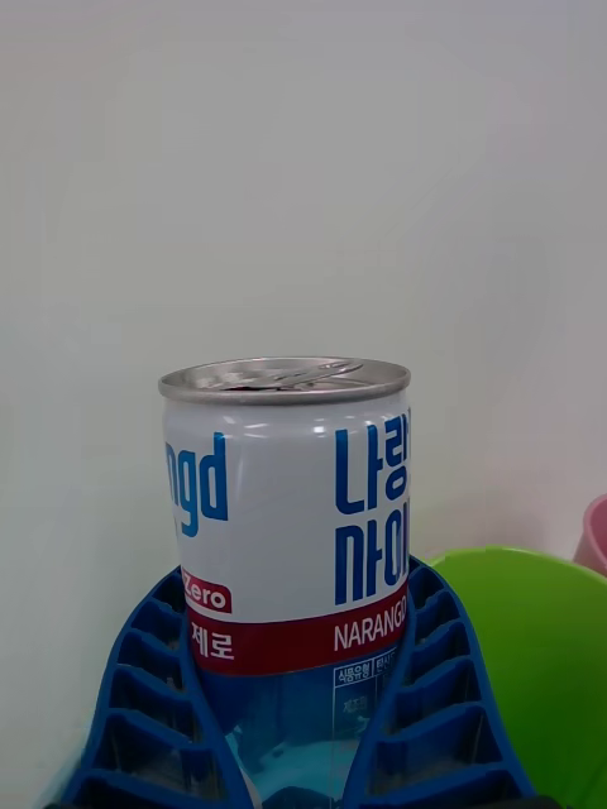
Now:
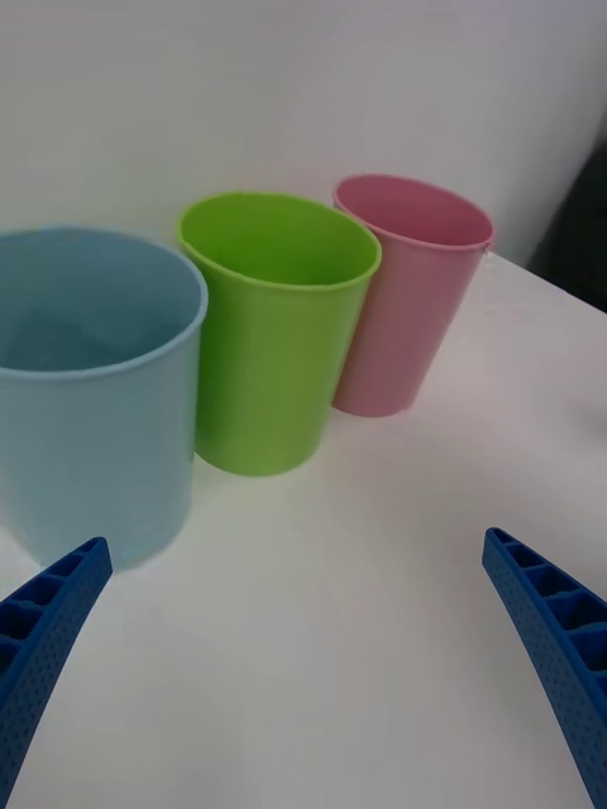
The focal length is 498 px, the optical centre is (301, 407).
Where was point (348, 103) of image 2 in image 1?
[566, 394]
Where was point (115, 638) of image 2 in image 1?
out of view
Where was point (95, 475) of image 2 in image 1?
out of view
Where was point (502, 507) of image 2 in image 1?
out of view
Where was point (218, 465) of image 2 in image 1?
out of view
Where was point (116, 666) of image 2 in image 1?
out of view
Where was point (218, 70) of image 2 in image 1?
[424, 388]
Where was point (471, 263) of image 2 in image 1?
out of view
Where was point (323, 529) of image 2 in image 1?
out of view
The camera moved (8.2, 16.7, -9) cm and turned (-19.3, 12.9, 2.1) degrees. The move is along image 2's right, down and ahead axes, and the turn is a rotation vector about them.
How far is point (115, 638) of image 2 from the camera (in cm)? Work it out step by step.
Match in image 1: out of view, so can't triangulate
Depth ≈ 36.9 cm
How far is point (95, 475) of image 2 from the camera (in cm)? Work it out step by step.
Match in image 1: out of view, so can't triangulate
Depth ≈ 30.8 cm
